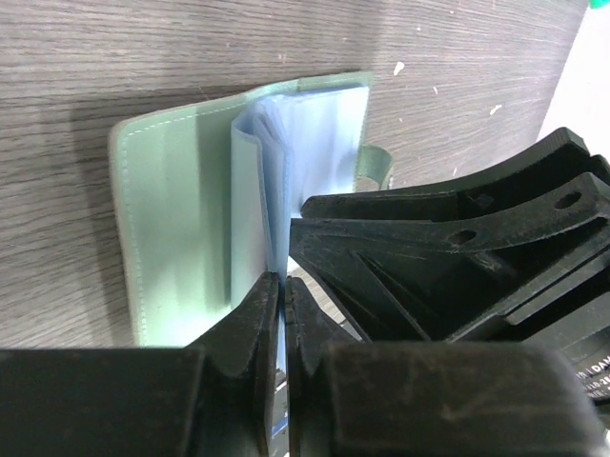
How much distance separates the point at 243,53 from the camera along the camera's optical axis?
157 mm

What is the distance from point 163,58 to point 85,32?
0.026 meters

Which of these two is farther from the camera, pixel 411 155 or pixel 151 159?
pixel 411 155

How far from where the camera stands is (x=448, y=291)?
0.519 ft

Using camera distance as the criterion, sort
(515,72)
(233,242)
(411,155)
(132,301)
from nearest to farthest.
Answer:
1. (132,301)
2. (233,242)
3. (411,155)
4. (515,72)

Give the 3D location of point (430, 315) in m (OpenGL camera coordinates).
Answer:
(0.049, -0.034, -0.164)

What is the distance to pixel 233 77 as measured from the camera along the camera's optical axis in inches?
6.21

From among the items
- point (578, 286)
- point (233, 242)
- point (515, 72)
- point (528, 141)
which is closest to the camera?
point (578, 286)

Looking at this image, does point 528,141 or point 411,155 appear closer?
point 411,155

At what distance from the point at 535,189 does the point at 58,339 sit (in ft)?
0.618

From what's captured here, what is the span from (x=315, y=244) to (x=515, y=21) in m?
0.343

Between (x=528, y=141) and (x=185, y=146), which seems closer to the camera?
(x=185, y=146)

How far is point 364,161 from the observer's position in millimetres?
252

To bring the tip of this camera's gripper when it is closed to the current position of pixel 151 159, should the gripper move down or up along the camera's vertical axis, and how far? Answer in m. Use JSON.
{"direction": "up", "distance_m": 0.043}

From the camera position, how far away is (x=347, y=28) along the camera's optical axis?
20.0cm

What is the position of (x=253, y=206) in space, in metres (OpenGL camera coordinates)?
(-0.020, 0.008, -0.153)

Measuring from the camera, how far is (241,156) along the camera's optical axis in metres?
0.151

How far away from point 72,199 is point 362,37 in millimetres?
160

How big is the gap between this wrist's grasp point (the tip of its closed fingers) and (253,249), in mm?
21

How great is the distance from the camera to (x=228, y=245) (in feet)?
0.609

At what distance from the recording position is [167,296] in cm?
16.9

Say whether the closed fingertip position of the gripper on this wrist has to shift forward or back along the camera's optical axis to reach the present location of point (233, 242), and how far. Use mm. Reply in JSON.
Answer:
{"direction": "forward", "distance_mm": 30}

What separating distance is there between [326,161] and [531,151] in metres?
0.093

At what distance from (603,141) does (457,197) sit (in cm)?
59.9

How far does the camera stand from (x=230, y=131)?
0.163 meters

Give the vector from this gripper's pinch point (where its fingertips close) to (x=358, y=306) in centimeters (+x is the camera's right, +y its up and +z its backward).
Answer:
(3.3, -1.5, -3.1)

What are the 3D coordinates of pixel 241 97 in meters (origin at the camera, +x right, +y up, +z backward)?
(-0.025, 0.052, -0.163)
